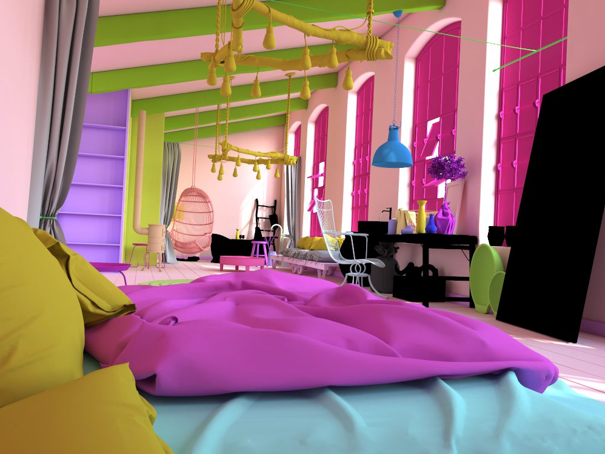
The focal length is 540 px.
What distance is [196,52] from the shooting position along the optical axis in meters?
7.80

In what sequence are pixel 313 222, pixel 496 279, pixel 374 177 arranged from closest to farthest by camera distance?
pixel 496 279 < pixel 374 177 < pixel 313 222

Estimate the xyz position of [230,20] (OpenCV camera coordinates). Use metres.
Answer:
(-0.84, -2.41, 6.27)

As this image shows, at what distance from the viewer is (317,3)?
21.6ft

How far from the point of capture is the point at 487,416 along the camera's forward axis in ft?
4.88

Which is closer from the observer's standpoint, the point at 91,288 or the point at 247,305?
the point at 91,288

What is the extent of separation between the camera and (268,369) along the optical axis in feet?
4.87

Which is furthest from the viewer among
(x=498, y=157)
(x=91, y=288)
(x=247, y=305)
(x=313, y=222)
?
(x=313, y=222)

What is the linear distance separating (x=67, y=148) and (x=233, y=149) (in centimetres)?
548

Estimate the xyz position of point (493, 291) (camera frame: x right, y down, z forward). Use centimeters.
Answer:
(192, 65, 543)

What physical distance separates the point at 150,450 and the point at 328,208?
10.2 metres

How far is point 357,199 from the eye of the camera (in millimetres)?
10206

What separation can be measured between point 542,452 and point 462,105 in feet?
18.8

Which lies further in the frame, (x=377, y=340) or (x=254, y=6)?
(x=254, y=6)

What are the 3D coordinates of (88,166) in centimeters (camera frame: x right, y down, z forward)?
(-346, -98, 867)

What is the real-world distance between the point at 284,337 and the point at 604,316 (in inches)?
152

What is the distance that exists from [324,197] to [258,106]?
267 cm

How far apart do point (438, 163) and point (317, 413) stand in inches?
205

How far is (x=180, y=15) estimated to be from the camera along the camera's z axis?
241 inches

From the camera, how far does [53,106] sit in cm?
414

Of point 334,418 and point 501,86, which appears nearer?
point 334,418

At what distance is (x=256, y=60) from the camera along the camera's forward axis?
5.30m

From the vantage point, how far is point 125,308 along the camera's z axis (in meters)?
2.06
